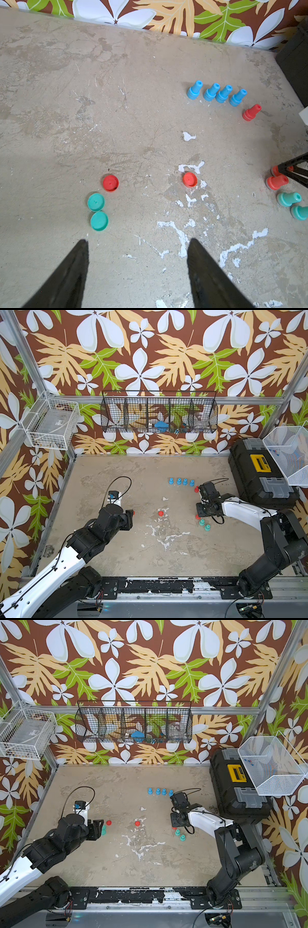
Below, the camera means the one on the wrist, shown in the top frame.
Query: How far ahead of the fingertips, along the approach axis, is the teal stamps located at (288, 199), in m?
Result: Something like 0.198 m.
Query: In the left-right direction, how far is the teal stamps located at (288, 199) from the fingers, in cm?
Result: 29.1 cm right, roughly.
